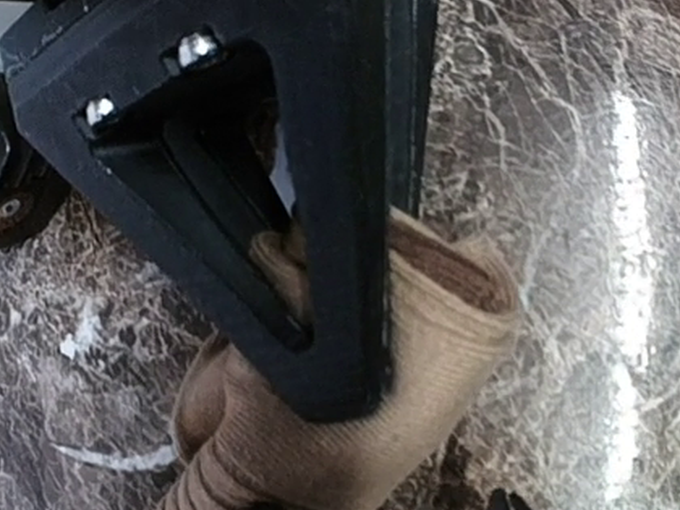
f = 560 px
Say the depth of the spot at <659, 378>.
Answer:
It's roughly 11cm from the lens.
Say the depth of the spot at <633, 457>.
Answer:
It's roughly 11cm from the lens.
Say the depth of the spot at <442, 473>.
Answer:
It's roughly 12cm from the lens.
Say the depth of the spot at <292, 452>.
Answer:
It's roughly 9cm from the lens.
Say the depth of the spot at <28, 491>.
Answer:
It's roughly 15cm from the lens.
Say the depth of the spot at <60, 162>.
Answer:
It's roughly 8cm from the lens.
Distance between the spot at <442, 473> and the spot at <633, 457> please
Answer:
~5cm
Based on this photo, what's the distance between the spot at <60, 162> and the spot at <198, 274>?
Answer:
They're about 3cm apart.
